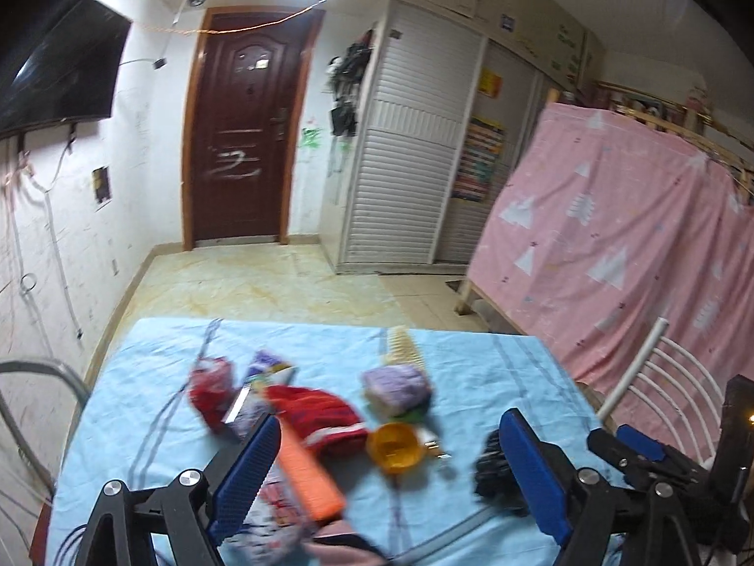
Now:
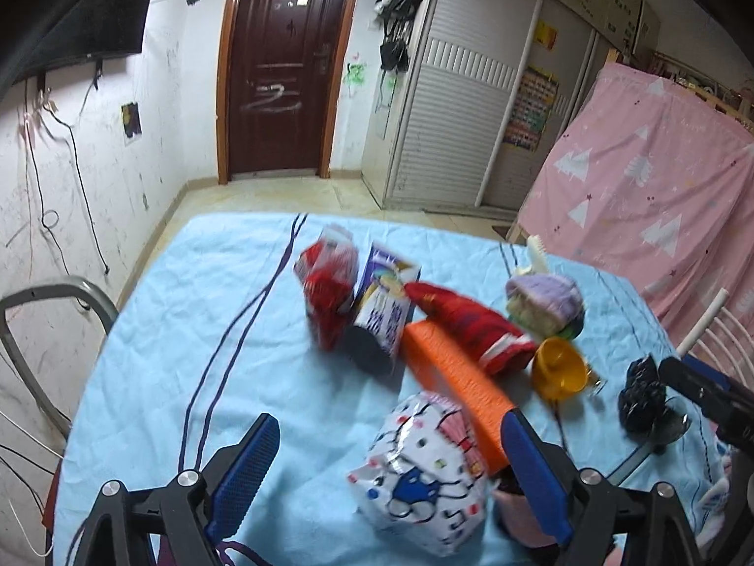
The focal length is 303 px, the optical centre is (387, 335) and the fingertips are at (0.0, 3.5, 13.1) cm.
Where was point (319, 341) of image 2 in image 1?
[210, 429]
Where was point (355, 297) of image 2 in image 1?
[230, 400]
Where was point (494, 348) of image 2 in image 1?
[307, 440]
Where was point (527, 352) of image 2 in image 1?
[355, 438]
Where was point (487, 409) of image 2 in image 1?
[305, 482]
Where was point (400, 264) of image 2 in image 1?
[279, 365]
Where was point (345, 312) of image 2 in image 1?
[221, 411]
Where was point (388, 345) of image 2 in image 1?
[245, 435]
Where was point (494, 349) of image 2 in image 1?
[308, 440]
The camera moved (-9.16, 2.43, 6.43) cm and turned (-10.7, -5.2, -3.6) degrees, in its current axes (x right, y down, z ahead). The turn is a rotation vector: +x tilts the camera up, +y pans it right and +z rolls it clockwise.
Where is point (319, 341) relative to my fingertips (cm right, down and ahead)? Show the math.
Same point in image 1: (210, 429)
Lens distortion: too large to triangulate
Depth by eye ≈ 16.9 cm
Right of the camera = (x − centre x) × depth / focal length = (319 − 387) × 16.9 / 303 = -3.8 cm
Down from the camera = (y − centre y) × depth / focal length = (341 − 335) × 16.9 / 303 = 0.3 cm
Offset = (right, down, depth) − fingertips = (-3.8, 0.3, 16.9) − (0.0, 3.5, 13.1) = (-3.8, -3.2, 3.8) cm
Would closing now pinch that exact spot? no
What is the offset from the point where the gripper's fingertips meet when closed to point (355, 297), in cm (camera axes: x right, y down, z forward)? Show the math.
Same point in image 1: (230, 400)
Lens distortion: too large to triangulate
Depth by eye ≈ 17.4 cm
Right of the camera = (x − centre x) × depth / focal length = (355 − 387) × 17.4 / 303 = -1.8 cm
Down from the camera = (y − centre y) × depth / focal length = (297 − 335) × 17.4 / 303 = -2.2 cm
Offset = (right, down, depth) − fingertips = (-1.8, -2.2, 17.4) − (0.0, 3.5, 13.1) = (-1.8, -5.7, 4.3) cm
Would closing now pinch that exact spot? no
